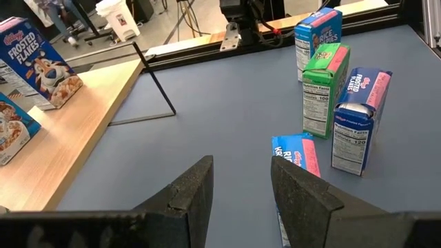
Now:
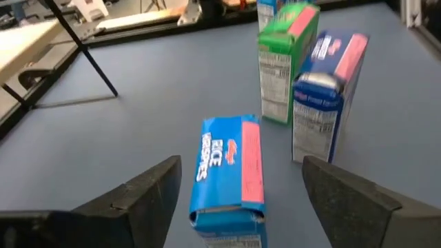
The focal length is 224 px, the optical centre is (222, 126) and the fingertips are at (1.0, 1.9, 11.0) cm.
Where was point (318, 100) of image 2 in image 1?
[353, 123]
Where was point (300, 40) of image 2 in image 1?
[336, 74]
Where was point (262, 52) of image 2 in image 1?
[306, 84]
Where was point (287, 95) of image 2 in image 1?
[326, 115]
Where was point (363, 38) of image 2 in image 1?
[387, 75]
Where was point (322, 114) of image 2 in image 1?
[356, 132]
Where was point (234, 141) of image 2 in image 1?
[299, 152]
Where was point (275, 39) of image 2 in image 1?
[317, 74]
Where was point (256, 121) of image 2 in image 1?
[311, 138]
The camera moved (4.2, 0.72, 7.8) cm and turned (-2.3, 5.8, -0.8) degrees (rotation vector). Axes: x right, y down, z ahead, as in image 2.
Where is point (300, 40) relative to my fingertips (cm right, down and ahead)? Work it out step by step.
In image 1: (336, 74)
Lens distortion: small
With the camera's turn undone = (336, 74) rotated by (2.3, -5.8, 0.8) degrees = (310, 68)
Parallax in y = 68 - 40 = 28 px
Pixels from centre = 68 - 126 = -58 px
Depth = (focal length * move down - pixels from centre * move ahead) / parallax = (224 * 0.72 - (-58) * 7.8) / 28 = (161.28 - (-452.4)) / 28 = 613.68 / 28 = 21.9 cm
Right of the camera = (x - centre x) * depth / focal length = (300 - 222) * 21.9 / 224 = 7.6 cm
Down from the camera = (y - centre y) * depth / focal length = (40 - 126) * 21.9 / 224 = -8.4 cm
Offset = (right, down, depth) - fingertips = (7.6, -8.4, 21.9) - (1.0, 1.9, 11.0) = (6.6, -10.3, 10.9) cm
Between the fingers? no
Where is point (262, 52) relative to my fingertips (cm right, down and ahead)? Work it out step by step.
In image 1: (306, 84)
Lens distortion: small
With the camera's turn undone = (306, 84) rotated by (2.3, -5.8, 0.8) degrees = (282, 77)
Parallax in y = 77 - 52 = 25 px
Pixels from centre = 77 - 126 = -49 px
Depth = (focal length * move down - pixels from centre * move ahead) / parallax = (224 * 0.72 - (-49) * 7.8) / 25 = (161.28 - (-382.2)) / 25 = 543.48 / 25 = 21.7 cm
Right of the camera = (x - centre x) * depth / focal length = (262 - 222) * 21.7 / 224 = 3.9 cm
Down from the camera = (y - centre y) * depth / focal length = (52 - 126) * 21.7 / 224 = -7.2 cm
Offset = (right, down, depth) - fingertips = (3.9, -7.2, 21.7) - (1.0, 1.9, 11.0) = (2.9, -9.1, 10.7) cm
Between the fingers? no
